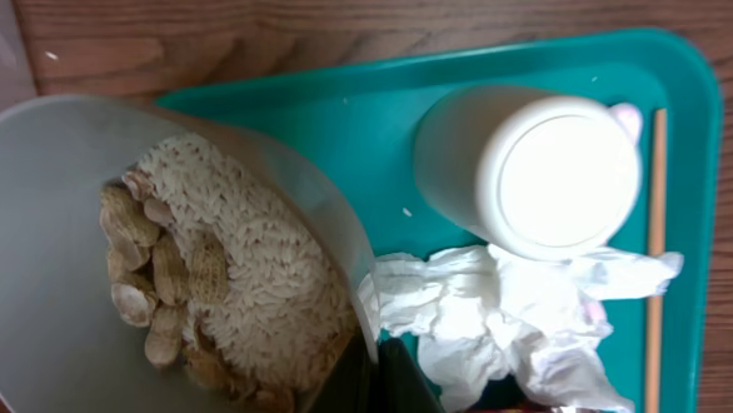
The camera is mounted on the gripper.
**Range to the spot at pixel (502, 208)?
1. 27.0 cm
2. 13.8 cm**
2.

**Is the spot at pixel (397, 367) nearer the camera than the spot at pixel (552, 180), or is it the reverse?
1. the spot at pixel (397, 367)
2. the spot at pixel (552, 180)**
1.

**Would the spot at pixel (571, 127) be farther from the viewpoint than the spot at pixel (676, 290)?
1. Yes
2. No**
2.

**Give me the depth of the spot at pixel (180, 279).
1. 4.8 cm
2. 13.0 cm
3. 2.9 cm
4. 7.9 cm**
2.

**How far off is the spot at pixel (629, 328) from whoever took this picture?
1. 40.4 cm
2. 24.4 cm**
2.

